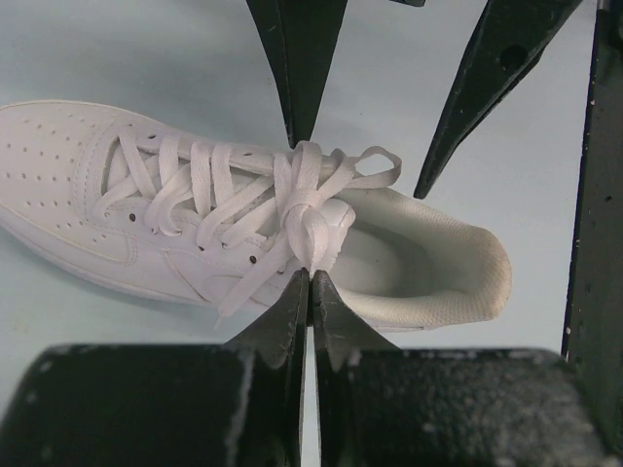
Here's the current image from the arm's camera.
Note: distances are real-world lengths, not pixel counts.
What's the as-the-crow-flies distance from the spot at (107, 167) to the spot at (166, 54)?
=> The straight-line distance between the spot at (107, 167) and the spot at (166, 54) is 0.122 meters.
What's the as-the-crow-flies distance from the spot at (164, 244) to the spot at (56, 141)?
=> The Euclidean distance from the spot at (164, 244) to the spot at (56, 141) measures 0.076 meters.
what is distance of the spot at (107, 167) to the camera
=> The depth of the spot at (107, 167) is 0.181 meters.
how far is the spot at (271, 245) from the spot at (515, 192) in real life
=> distance from the spot at (515, 192) to the spot at (271, 245) is roughly 0.252 meters
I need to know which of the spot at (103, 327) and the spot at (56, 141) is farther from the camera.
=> Comparing the spot at (56, 141) and the spot at (103, 327), the more distant object is the spot at (103, 327).
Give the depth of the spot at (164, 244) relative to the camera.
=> Measured from the camera, the spot at (164, 244) is 0.180 meters away.
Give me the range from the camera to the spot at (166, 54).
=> The spot at (166, 54) sits 0.261 meters from the camera.
